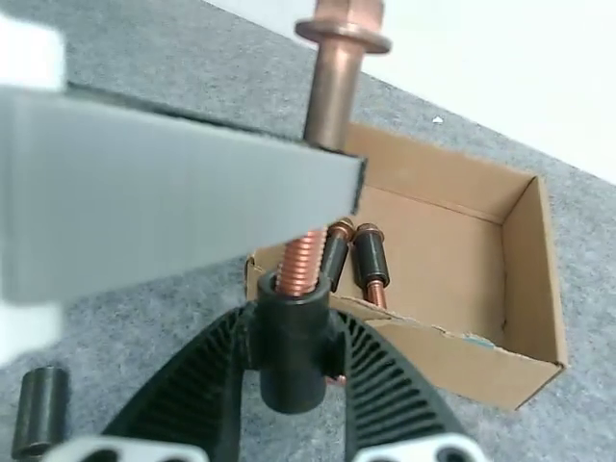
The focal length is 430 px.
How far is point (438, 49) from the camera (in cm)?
43.6
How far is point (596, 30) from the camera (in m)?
0.35
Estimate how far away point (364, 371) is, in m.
0.10
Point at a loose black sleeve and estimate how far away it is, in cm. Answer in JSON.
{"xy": [38, 409], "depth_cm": 18.1}
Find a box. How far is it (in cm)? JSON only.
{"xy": [520, 249], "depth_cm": 28.6}
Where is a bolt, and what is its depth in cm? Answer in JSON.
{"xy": [332, 91], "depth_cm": 8.8}
